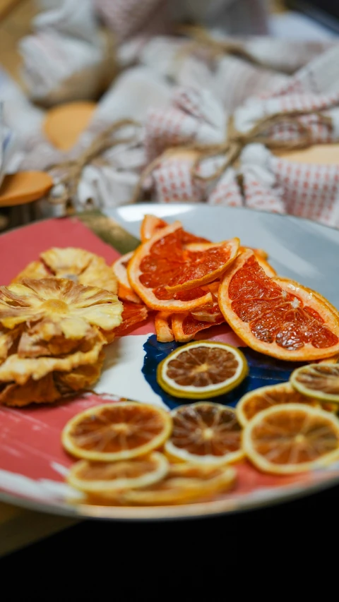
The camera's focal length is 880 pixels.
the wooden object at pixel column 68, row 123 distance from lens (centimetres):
84.8
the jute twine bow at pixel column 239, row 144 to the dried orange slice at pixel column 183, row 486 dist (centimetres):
32.1
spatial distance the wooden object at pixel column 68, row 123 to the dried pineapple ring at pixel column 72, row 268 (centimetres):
31.4
